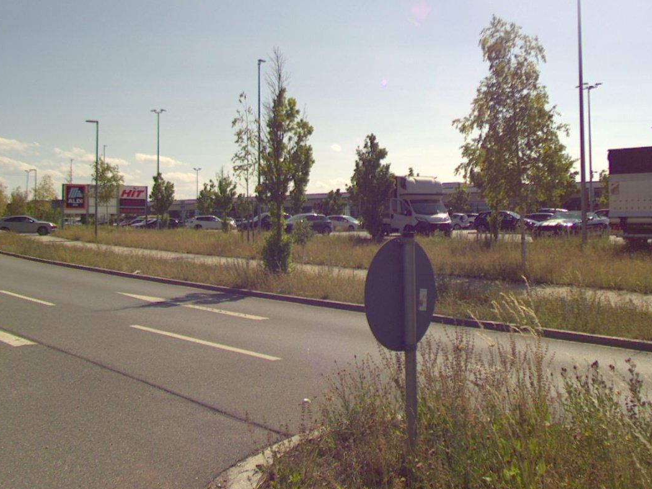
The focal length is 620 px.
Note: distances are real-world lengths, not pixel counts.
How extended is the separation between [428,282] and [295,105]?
202 inches

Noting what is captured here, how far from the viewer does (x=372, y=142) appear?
29.3 meters

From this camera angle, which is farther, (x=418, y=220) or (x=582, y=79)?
(x=418, y=220)

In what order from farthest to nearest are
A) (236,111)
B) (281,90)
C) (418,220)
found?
(418,220), (236,111), (281,90)

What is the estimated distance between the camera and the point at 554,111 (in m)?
17.0

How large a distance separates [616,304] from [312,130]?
7.42 m

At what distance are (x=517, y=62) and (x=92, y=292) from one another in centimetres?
1306

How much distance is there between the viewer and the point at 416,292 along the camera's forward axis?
42.4ft

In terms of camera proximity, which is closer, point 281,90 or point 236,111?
point 281,90

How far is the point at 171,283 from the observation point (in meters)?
15.2

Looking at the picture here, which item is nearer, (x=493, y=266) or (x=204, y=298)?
(x=204, y=298)

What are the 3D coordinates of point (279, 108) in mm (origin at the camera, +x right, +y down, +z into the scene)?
(-1085, -3083, 14200)

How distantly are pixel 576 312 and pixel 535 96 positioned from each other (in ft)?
30.2

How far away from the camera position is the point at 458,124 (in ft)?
60.1

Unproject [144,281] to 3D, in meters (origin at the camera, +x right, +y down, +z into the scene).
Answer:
(-4.74, 0.93, 16.24)

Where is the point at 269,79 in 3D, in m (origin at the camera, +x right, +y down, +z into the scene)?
(-1.34, -3.82, 14.49)

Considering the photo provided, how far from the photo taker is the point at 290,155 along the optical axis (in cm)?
1427

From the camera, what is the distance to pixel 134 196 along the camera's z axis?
202ft

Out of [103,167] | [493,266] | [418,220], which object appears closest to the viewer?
[493,266]

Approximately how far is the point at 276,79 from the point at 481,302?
6.88 m

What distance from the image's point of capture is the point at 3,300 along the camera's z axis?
11.5 meters

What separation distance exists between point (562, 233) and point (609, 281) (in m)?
10.4

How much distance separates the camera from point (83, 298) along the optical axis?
39.6ft
